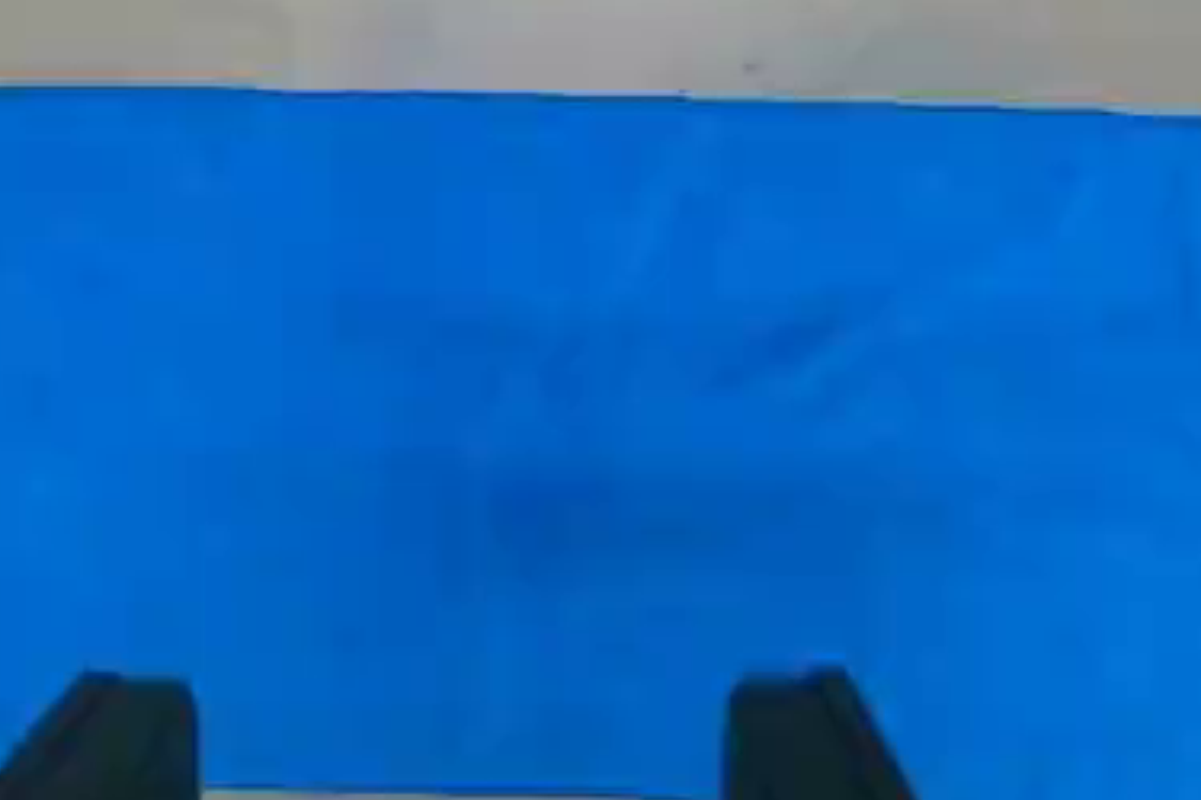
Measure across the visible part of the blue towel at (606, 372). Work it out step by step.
Actual size ≈ 33.8 cm
Opposite edges: (586, 791), (620, 101)
Size in pixels = √((620 − 586)² + (791 − 101)²) = 691 px
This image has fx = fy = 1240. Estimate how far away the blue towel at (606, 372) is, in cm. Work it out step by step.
Distance = focal length × actual size / size in pixels = 1240 × 33.8 / 691 = 60.7 cm
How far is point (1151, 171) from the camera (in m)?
0.563
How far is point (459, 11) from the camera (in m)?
0.565
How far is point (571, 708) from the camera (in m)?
0.607
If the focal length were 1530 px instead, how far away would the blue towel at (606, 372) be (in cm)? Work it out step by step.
Distance = focal length × actual size / size in pixels = 1530 × 33.8 / 691 = 74.8 cm
